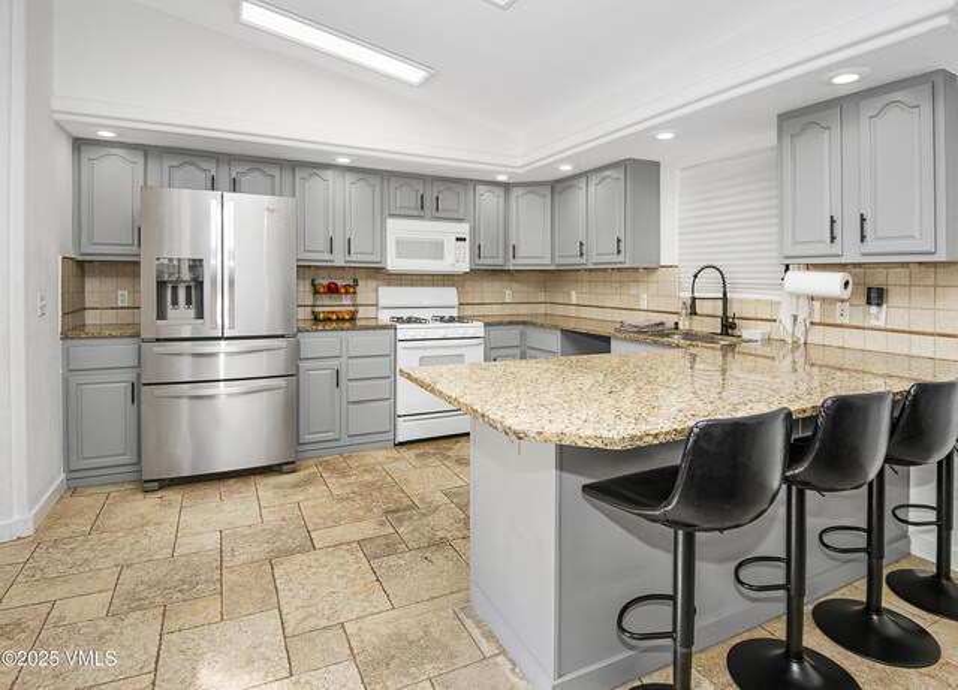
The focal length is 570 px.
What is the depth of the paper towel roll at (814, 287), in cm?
308.4
